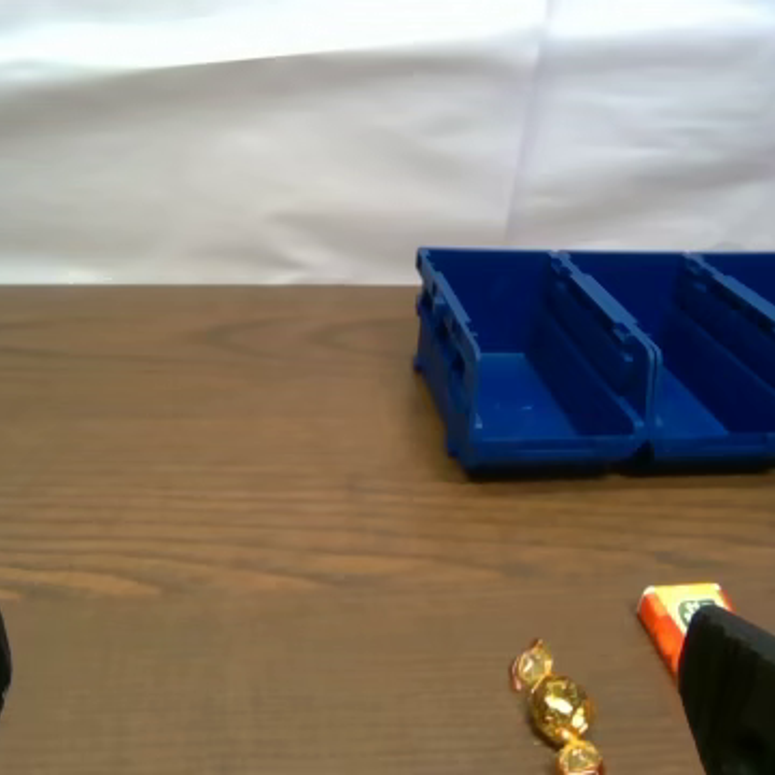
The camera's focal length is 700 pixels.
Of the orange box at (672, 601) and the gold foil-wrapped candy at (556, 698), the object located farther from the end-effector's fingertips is the orange box.
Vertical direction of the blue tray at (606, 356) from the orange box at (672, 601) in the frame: up
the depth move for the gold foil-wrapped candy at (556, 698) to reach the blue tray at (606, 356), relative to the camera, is farther
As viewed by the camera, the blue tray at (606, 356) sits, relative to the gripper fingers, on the right.
